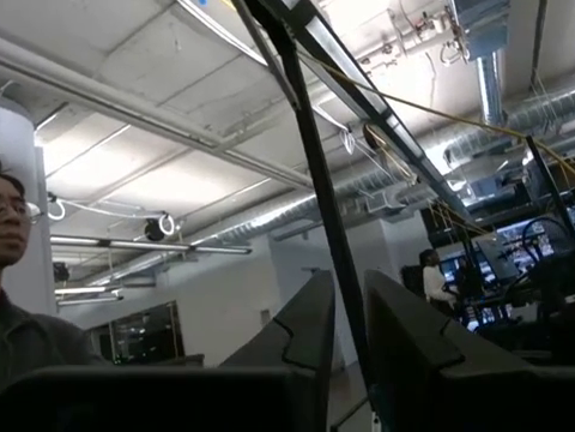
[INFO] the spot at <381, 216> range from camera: 18.7 ft
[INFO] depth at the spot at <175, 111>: 11.0 ft
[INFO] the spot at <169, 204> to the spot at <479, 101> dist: 12.8 ft
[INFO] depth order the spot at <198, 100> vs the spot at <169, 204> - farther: the spot at <169, 204>
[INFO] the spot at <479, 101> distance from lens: 13.6 ft
